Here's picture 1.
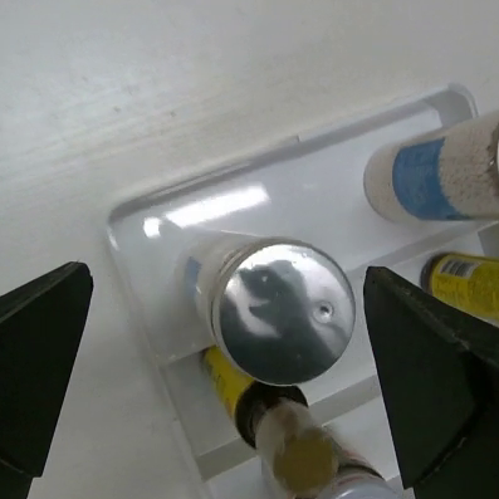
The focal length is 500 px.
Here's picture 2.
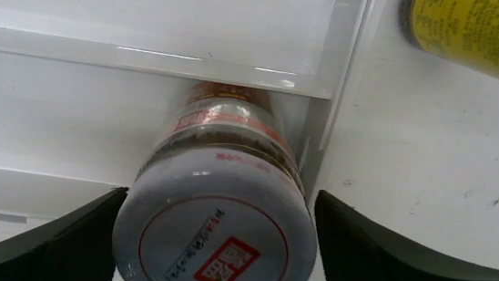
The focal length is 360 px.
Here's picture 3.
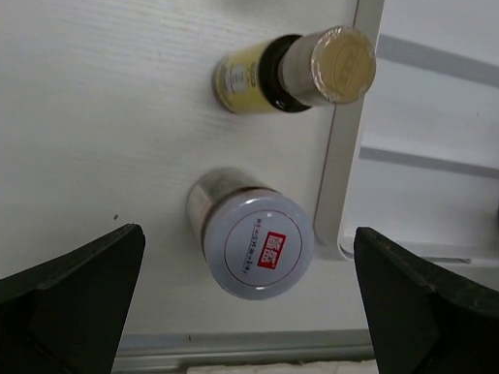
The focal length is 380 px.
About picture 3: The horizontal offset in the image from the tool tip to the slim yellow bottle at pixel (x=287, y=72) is 0.6 inches to the right.
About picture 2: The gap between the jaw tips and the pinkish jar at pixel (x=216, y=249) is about 1.8 inches.
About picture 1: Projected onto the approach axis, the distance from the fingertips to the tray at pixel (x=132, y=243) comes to 4.5 inches.
